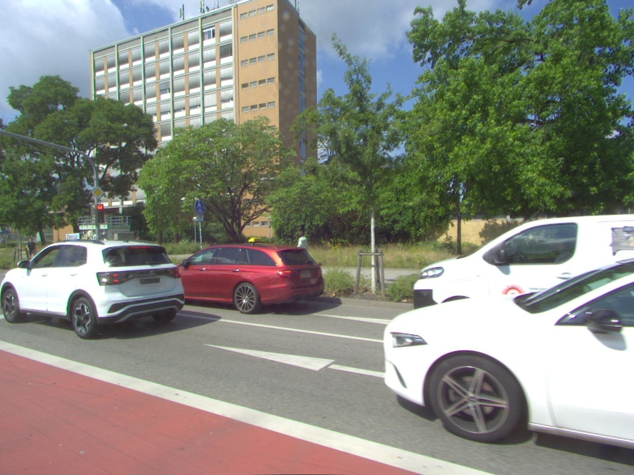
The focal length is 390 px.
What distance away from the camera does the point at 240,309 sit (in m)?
8.38

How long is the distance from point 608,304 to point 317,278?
254 inches

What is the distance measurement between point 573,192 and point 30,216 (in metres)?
27.5

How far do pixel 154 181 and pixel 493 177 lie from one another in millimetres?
15700

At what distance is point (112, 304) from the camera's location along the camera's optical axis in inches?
227

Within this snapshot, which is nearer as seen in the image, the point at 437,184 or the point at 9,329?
the point at 9,329

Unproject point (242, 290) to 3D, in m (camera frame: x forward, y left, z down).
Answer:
(8.53, 1.65, 1.13)

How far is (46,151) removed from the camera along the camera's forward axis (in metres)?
47.5

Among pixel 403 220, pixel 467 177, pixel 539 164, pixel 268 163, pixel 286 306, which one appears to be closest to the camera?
pixel 286 306

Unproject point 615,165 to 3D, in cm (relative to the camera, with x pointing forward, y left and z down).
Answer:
(1483, -1092, -253)

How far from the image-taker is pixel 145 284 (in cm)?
653

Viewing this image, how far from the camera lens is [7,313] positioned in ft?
24.6

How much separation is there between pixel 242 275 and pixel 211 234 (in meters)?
40.2

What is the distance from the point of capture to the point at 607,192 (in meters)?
15.5

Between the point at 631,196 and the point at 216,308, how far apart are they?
1536 centimetres

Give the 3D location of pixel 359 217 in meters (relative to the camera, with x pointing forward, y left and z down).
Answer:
(24.14, -2.63, -1.15)

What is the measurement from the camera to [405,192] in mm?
28127

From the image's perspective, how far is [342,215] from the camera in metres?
23.2

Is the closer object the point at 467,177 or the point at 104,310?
the point at 104,310

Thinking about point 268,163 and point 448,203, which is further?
point 268,163

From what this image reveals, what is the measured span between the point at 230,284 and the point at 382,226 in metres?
20.9

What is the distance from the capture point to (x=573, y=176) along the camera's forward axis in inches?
645

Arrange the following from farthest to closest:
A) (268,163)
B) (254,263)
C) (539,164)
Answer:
1. (268,163)
2. (539,164)
3. (254,263)
